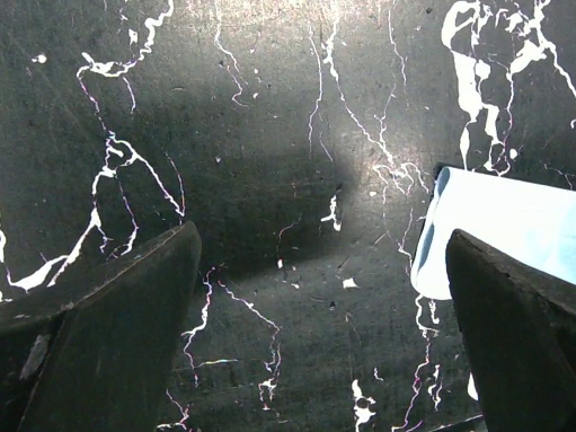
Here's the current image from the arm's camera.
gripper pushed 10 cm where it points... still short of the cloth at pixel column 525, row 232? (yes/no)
no

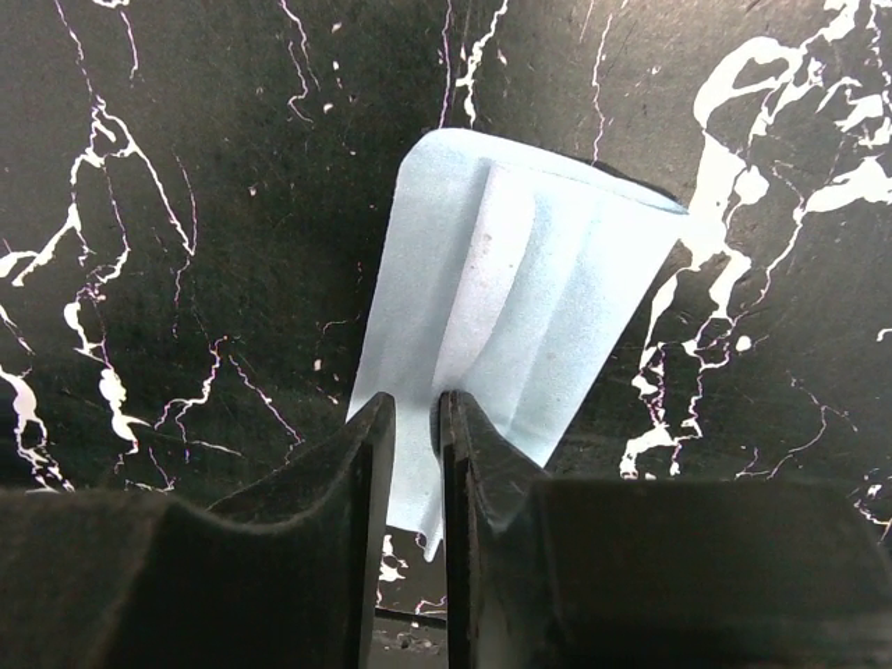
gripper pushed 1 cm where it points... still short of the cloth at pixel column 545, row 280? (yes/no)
yes

